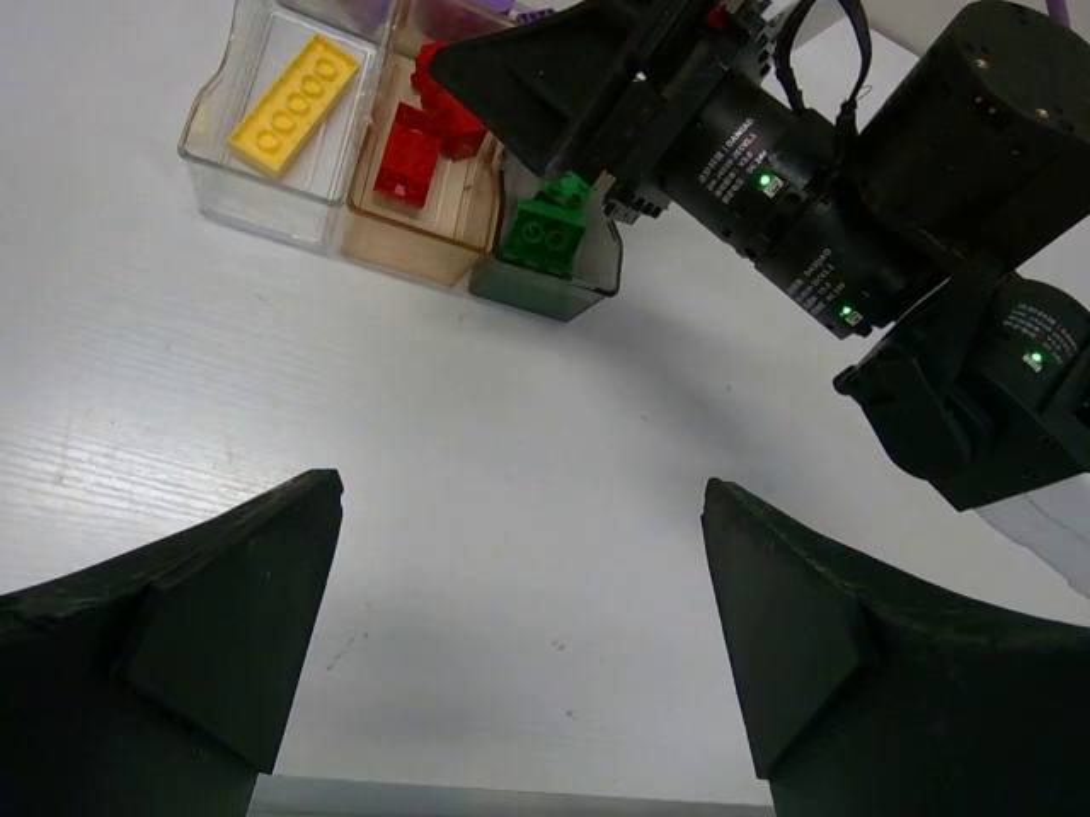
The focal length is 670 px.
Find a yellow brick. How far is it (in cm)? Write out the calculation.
Position in the image: (266, 140)
Endpoints: (271, 88), (317, 124)
Span in pixels = sqrt((317 - 271)^2 + (124 - 88)^2) = 58 px
Physical span: about 3.3 cm
Distance = focal length * physical span / span in pixels = 670 * 3.3 / 58 = 38.1 cm
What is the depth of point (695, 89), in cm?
24.7
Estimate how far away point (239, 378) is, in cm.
36.8
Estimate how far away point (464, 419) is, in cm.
41.4
